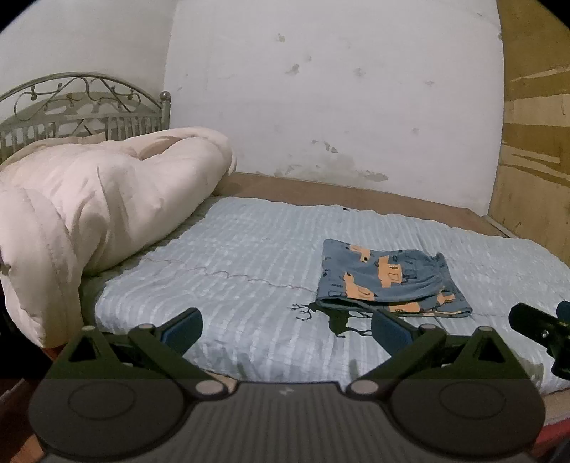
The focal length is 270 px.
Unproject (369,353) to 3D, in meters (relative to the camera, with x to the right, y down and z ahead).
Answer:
(0.083, 0.108, 0.244)

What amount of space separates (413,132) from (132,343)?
1.653 meters

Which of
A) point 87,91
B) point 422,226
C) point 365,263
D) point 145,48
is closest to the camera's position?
point 365,263

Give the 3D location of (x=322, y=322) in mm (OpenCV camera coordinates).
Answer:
(38, 85, 291)

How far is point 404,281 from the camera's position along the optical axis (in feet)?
1.209

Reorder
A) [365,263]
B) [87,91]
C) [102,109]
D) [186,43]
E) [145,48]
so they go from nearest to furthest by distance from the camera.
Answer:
[365,263], [87,91], [102,109], [145,48], [186,43]

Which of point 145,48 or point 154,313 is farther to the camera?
point 145,48

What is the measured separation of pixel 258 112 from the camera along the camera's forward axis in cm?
149.8

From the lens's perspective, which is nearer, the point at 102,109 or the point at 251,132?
the point at 102,109

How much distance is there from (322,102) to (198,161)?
1069 mm

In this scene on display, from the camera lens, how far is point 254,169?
5.422ft

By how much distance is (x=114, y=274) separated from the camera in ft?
1.145

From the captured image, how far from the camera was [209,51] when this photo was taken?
1.382m

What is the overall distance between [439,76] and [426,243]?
130.7 cm

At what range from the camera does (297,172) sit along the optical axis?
5.240ft

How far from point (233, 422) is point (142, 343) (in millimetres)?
51

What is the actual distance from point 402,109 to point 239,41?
112.9 cm

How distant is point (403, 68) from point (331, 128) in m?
0.613

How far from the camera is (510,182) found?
3.580ft

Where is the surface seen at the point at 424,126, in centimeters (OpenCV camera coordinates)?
(81.0, -71.7, 130.4)

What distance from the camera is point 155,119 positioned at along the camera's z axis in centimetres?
151.5

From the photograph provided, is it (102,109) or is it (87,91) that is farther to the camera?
(102,109)

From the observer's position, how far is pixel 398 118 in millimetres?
1327
